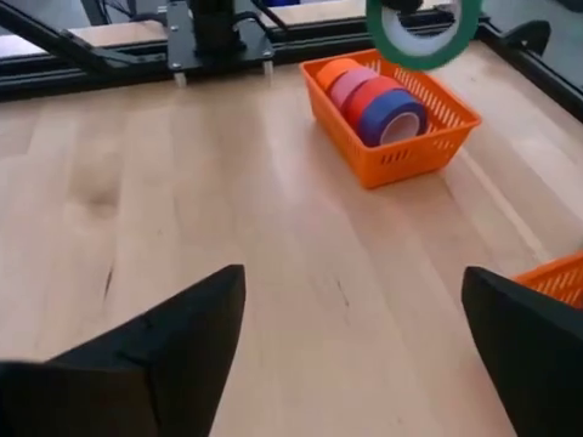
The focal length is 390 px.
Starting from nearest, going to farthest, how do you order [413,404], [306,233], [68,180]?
[413,404] < [306,233] < [68,180]

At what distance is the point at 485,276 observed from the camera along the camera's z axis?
93mm

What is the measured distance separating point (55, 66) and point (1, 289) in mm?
312

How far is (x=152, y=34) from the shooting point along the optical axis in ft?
1.891

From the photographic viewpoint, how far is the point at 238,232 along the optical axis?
1.061ft

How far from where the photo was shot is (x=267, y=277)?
293 mm

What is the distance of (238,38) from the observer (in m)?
0.499

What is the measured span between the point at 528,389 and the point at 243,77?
476 millimetres

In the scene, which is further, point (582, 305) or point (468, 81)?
point (468, 81)

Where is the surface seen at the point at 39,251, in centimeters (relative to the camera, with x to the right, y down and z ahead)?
(-19.6, 2.6, 32.1)

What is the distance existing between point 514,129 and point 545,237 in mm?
149

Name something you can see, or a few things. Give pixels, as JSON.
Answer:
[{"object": "orange basket", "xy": [445, 128]}]

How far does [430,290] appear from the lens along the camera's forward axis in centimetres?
27.7

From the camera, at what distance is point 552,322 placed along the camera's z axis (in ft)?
0.224

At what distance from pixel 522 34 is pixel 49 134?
1.892ft

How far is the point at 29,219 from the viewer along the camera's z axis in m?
0.346

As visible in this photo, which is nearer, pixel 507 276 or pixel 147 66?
pixel 507 276

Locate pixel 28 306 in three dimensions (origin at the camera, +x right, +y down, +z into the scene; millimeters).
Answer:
(-184, 62, 289)
